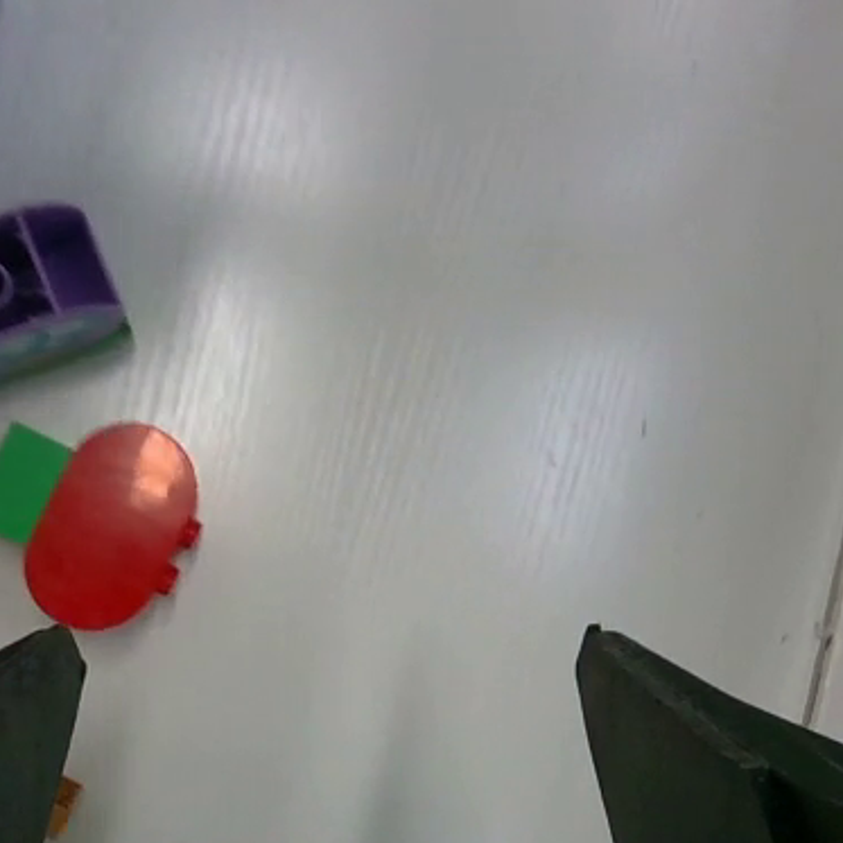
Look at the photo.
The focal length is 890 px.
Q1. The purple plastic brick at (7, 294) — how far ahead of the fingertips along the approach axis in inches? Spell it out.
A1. Five inches.

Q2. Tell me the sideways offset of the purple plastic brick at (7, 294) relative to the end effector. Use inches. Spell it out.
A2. Left: three inches.

